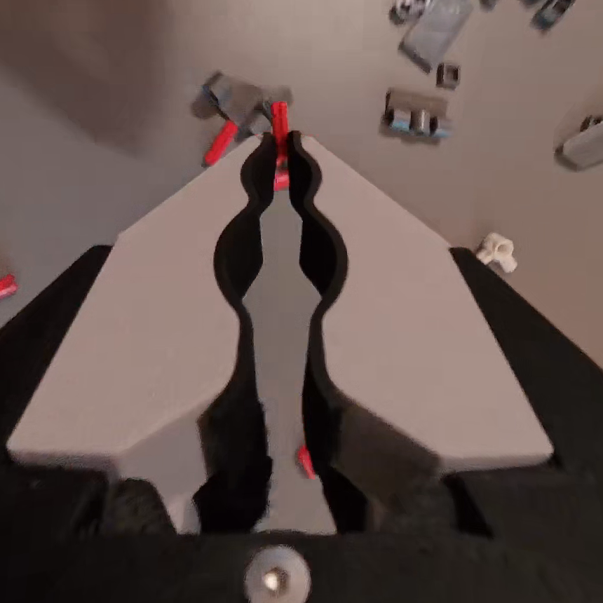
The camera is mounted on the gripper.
Find the depth of point (234, 490). Report lengths in cm.
19.9 centimetres.
Distance, point (234, 490) to point (502, 541), in cm?
14.7 centimetres.
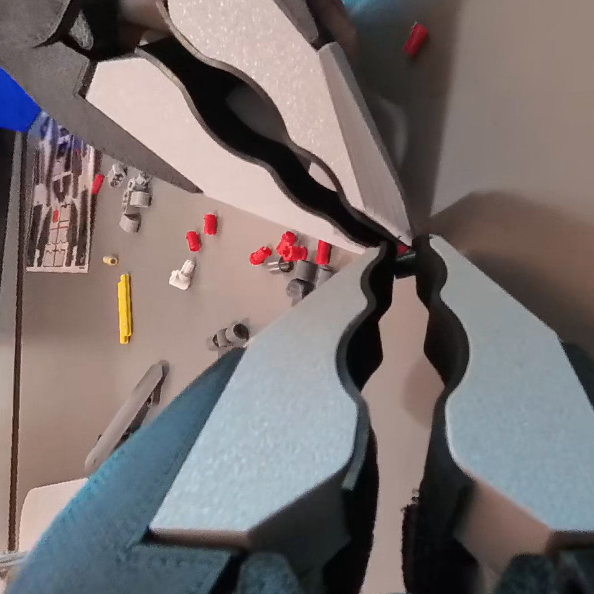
Find the depth of point (412, 368). Report lengths in cm.
16.0 centimetres.
Distance, point (28, 416) to point (427, 32), in cm?
44.6 centimetres.
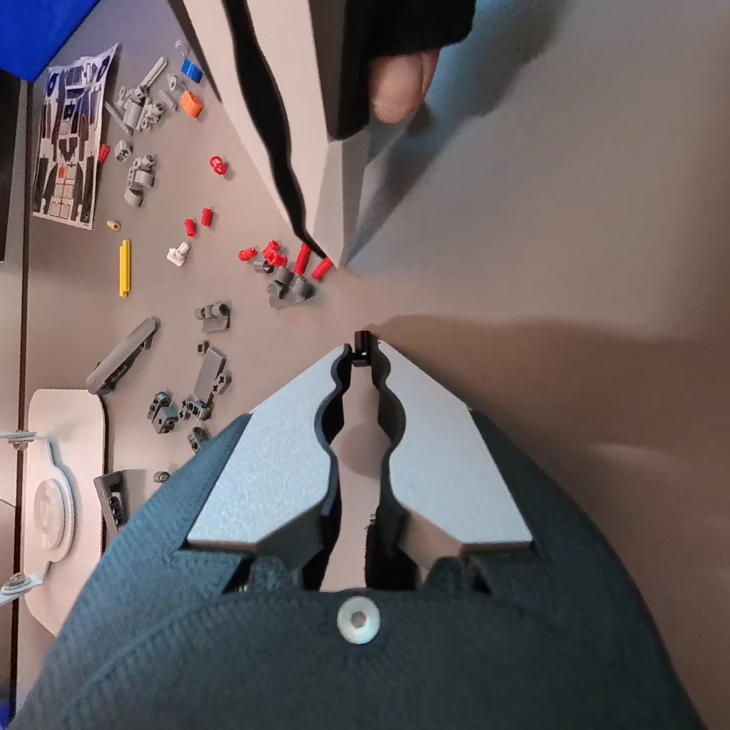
Find the depth of point (314, 511). Report lengths in cm.
6.7 centimetres.
Distance, point (26, 348) to point (584, 41), in cm?
53.5 centimetres.
